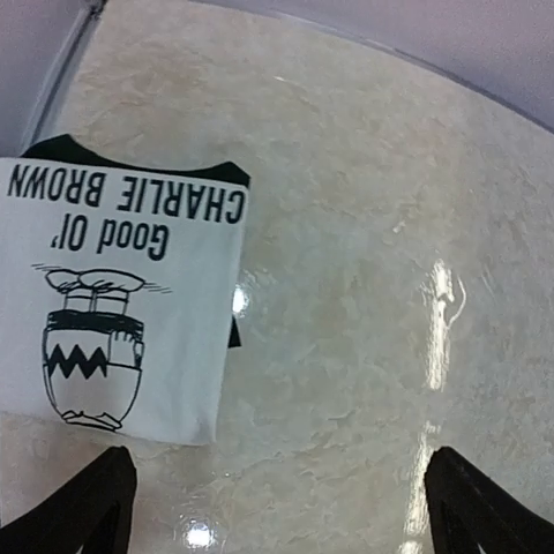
Figure out the distance from the fingertips to the white cloth located at x=90, y=322. Answer in metres. Number only. 0.229
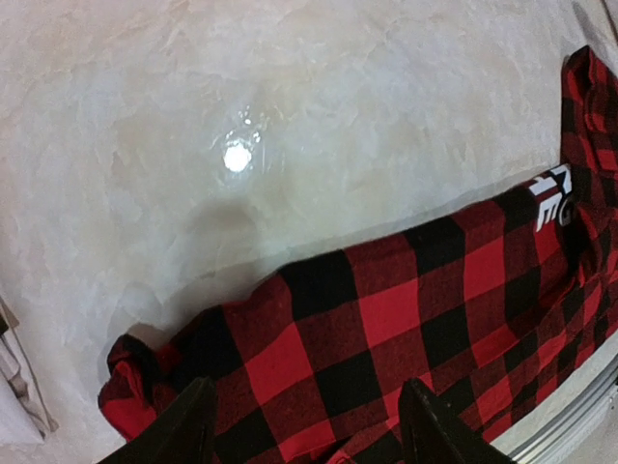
Figure out the distance from the fingertips to the plaid located at x=484, y=302. Answer in metres. Number only. 0.180
